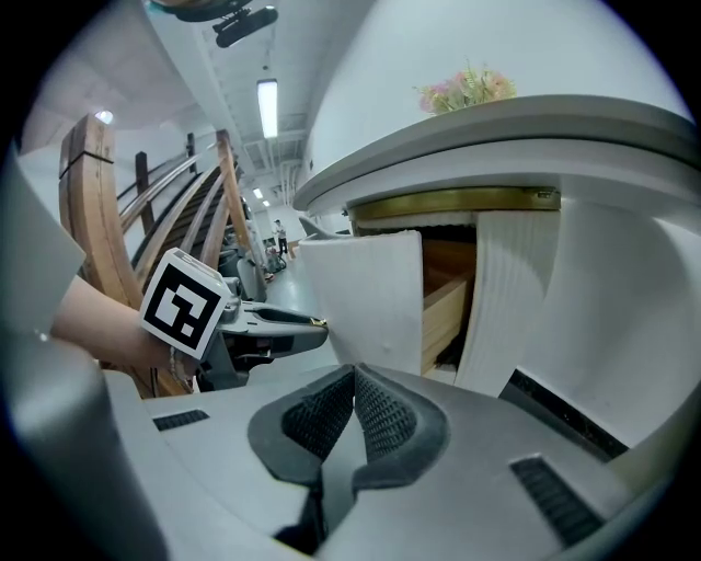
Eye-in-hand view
From the viewpoint of this photo, the spot at pixel <267, 194> is 3.87 meters away.
From the lens, the spot at pixel <470, 343> is about 0.21 meters away.
The camera's distance to the spot at pixel <263, 292> comes out to 2.05 meters.
